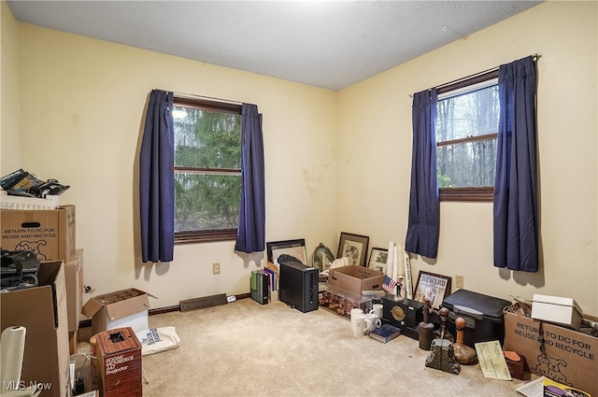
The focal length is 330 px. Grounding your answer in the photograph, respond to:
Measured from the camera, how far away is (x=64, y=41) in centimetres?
275

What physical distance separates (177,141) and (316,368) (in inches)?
97.3

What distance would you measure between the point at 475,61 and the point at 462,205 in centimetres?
125

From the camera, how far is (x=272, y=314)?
3117mm

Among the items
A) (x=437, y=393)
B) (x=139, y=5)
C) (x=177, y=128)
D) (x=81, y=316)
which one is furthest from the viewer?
(x=177, y=128)

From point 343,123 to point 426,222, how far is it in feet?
5.79

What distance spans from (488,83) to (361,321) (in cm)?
222

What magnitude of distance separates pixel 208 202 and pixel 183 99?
108 cm

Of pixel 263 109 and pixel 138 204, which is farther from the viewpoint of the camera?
pixel 263 109

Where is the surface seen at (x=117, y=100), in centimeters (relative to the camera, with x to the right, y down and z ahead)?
(-165, -89, 297)

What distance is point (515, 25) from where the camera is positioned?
2.51 metres

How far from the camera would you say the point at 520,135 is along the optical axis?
7.90 ft

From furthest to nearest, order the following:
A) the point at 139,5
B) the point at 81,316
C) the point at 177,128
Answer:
1. the point at 177,128
2. the point at 81,316
3. the point at 139,5

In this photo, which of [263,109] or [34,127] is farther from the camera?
[263,109]

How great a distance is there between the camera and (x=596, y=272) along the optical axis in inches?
85.1

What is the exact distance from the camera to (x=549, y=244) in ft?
7.75

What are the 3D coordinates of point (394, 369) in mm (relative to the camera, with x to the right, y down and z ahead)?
(630, 1126, 2150)

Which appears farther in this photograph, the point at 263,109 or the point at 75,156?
the point at 263,109

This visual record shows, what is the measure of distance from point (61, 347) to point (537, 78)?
3.24 metres

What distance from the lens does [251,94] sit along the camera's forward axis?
3.68 metres

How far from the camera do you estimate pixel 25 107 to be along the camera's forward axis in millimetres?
2637

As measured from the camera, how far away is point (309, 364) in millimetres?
2205

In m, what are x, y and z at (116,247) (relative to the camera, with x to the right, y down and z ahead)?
(-1.67, 0.44, 2.99)
